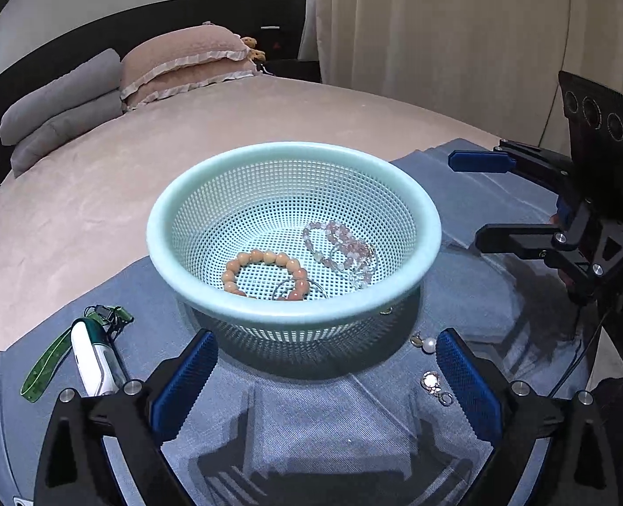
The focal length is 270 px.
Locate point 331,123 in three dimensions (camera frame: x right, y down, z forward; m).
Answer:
(0.040, -0.273, 0.524)

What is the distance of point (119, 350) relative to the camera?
0.17m

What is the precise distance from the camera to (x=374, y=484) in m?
0.12

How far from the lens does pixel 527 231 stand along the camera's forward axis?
4.34 inches

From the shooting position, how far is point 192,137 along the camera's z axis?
0.48 meters

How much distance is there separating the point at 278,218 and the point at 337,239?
0.07 meters

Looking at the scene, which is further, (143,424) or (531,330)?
(531,330)

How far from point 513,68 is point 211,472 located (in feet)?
4.46

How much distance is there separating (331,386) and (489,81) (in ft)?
4.15

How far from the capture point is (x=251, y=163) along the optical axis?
250 mm

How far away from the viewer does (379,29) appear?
1.03 m

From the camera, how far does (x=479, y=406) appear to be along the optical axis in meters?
0.07

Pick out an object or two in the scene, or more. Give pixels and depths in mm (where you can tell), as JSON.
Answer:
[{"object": "orange bead bracelet", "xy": [256, 257]}, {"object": "mint-green perforated basket", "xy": [291, 149], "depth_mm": 258}, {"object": "pale pink bead bracelet", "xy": [341, 232]}, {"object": "round pendant", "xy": [430, 381], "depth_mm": 165}, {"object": "blue cloth", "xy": [326, 430], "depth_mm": 143}, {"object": "green strap", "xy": [46, 364]}]

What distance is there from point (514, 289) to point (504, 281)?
14 mm

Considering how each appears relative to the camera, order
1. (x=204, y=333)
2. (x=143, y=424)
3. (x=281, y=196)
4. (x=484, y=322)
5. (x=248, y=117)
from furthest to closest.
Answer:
1. (x=248, y=117)
2. (x=281, y=196)
3. (x=484, y=322)
4. (x=204, y=333)
5. (x=143, y=424)

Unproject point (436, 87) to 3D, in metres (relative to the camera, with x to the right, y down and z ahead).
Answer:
(0.584, -0.796, 1.018)

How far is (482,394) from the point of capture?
6.6cm

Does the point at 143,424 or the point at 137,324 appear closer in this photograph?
the point at 143,424
